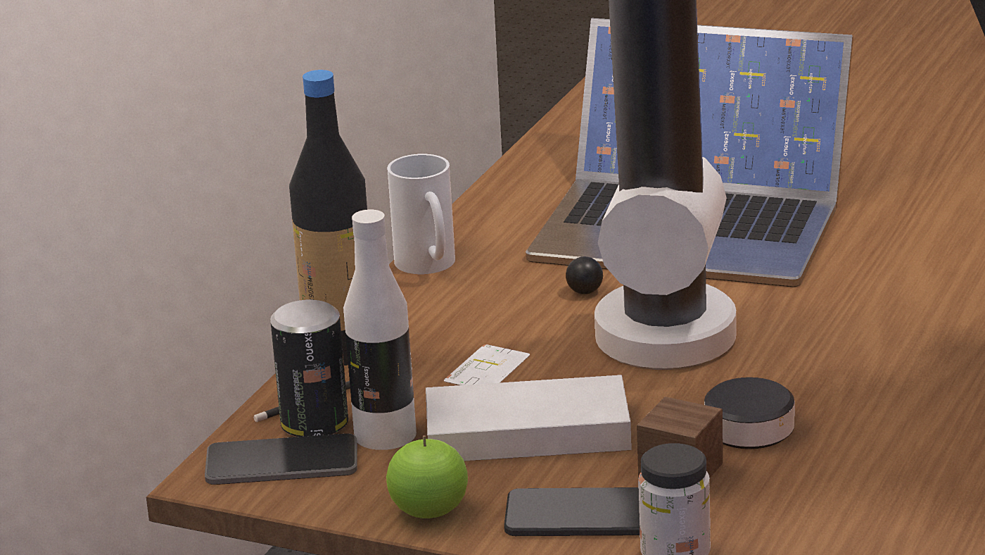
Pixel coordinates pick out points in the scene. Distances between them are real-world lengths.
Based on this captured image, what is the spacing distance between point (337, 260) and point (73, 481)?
57.7 centimetres

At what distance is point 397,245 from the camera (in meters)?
2.777

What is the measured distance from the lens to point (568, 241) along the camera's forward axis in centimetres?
280.5

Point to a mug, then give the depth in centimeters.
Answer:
(421, 213), 274.5 centimeters

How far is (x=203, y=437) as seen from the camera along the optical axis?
3.220 metres

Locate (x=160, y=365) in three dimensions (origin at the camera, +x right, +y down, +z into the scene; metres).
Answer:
(-0.402, 0.107, 3.095)

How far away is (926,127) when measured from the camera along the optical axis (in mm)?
3069

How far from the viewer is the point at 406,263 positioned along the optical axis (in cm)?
277.7

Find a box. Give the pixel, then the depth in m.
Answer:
(530, 418), 2.413 m

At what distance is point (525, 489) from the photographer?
234.2 cm

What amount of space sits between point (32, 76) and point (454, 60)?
1.114m

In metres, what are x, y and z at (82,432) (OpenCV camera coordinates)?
(-0.473, 0.179, 2.950)

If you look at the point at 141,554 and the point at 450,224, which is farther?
the point at 141,554

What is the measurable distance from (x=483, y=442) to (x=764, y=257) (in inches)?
19.25

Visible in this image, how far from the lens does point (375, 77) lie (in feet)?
11.594

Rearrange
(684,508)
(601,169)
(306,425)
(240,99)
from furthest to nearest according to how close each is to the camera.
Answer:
1. (240,99)
2. (601,169)
3. (306,425)
4. (684,508)

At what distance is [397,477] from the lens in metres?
2.292

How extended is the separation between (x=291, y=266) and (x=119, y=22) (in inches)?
22.53

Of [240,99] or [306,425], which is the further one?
[240,99]
